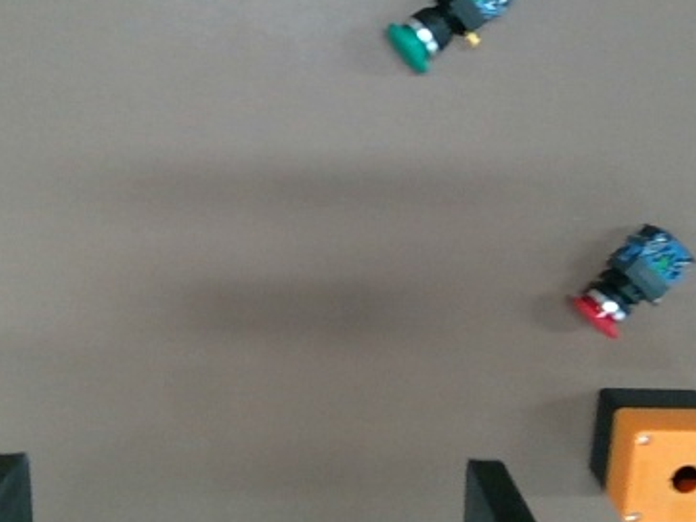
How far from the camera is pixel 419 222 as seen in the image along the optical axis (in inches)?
20.48

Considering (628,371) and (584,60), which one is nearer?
(584,60)

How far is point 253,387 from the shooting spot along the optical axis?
548mm

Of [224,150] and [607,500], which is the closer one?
[224,150]

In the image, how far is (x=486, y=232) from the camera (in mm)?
525

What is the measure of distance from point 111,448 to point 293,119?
28.1 cm

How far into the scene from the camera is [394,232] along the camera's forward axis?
1.709 feet

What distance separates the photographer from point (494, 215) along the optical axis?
1.713 feet

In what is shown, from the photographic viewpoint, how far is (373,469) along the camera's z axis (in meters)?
0.573

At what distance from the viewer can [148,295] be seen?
523 millimetres

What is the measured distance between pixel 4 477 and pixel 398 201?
0.399 meters

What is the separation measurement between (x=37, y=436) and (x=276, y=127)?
29.3 cm

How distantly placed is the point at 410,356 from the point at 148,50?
283 millimetres

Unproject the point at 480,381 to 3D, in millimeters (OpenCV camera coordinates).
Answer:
(97, 87, 558)

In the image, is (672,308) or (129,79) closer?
(129,79)

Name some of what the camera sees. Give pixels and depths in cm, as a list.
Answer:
- orange box [672, 457]: 51.3 cm

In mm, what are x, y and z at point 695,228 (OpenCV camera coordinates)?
(244, -24, 534)

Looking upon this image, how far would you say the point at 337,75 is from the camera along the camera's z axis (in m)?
0.488
